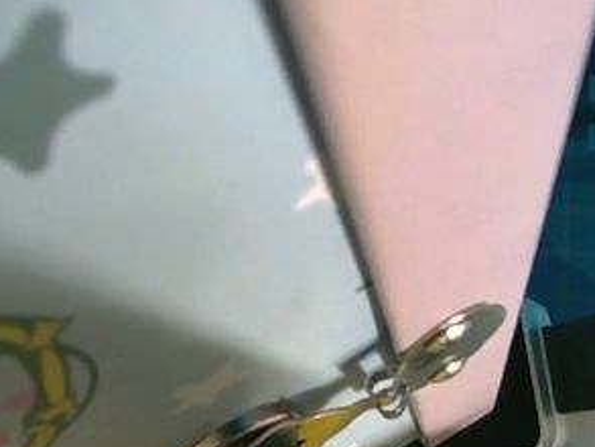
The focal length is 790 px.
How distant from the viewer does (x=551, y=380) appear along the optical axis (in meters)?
0.191

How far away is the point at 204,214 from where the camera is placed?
0.171ft

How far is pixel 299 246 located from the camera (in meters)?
0.062

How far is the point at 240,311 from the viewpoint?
64 mm

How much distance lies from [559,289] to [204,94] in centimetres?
65.7

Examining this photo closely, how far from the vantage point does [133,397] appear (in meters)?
0.067

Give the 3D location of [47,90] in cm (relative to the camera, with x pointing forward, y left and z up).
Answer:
(3.9, 1.2, 0.6)

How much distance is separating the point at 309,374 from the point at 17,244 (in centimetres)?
4.4

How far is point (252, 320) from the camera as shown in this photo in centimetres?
6.7

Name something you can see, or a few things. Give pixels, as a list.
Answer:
- wire ring (234, 439)

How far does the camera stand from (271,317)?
0.223ft

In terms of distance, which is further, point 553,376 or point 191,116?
point 553,376

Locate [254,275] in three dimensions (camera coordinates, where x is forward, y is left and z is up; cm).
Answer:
(6.1, 0.3, -0.4)

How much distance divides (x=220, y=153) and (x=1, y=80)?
0.048ft

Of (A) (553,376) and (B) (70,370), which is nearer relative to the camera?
(B) (70,370)

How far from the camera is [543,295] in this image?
0.662m
